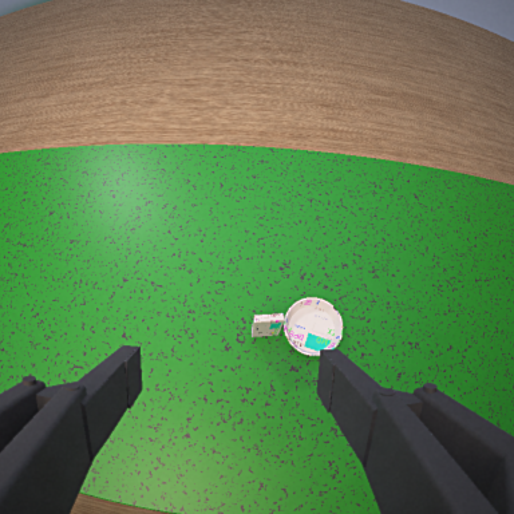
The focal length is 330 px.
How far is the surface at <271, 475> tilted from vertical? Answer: 90 deg.
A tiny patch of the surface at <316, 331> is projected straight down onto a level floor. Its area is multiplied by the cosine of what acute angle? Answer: 0 deg.
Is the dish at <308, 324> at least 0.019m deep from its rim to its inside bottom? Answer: No.
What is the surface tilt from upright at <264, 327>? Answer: 1 deg.
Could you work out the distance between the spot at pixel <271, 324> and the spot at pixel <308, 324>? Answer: 0.064m.
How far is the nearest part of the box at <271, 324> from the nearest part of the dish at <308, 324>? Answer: 0.006m.
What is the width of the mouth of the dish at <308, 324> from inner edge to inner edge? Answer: 0.065m.
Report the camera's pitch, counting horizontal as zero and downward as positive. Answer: 61 deg.
